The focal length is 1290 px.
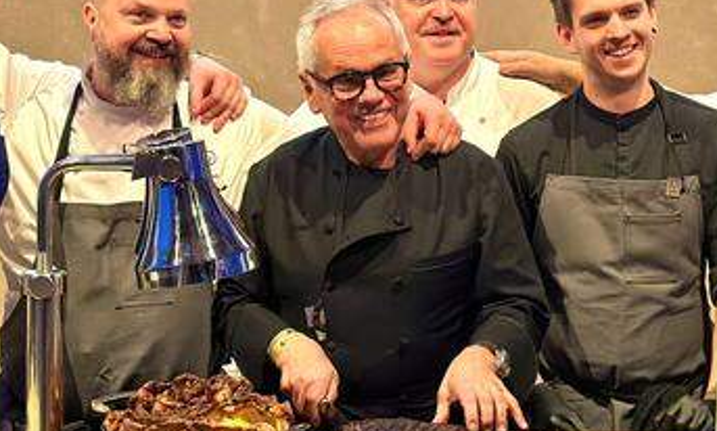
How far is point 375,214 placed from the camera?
2819mm

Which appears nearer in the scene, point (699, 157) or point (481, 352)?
point (481, 352)

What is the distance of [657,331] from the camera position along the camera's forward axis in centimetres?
306

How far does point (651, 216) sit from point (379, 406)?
0.83 m

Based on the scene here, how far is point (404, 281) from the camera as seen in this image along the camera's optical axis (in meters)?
2.79

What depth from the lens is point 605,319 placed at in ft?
10.1

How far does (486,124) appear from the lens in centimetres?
372

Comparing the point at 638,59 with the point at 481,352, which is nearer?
the point at 481,352

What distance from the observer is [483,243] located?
9.30 ft

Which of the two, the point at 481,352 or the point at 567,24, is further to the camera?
the point at 567,24

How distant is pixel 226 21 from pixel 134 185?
61.1 inches

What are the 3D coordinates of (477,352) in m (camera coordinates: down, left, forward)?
(0.27, -0.24, 2.58)

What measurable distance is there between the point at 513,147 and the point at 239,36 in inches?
66.5

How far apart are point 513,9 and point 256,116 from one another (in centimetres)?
150

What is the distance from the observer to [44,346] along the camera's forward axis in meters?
2.11

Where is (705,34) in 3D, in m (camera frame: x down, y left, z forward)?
(-0.67, -1.29, 4.72)

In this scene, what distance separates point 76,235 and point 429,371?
0.92 meters

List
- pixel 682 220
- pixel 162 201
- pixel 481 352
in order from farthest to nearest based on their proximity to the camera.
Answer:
pixel 682 220
pixel 481 352
pixel 162 201

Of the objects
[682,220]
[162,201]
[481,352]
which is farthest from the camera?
[682,220]

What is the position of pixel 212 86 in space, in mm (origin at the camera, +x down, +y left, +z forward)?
(-344, 391, 3445)

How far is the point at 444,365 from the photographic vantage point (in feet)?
9.22

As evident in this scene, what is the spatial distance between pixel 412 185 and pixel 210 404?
1.00m

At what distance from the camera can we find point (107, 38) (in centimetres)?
325
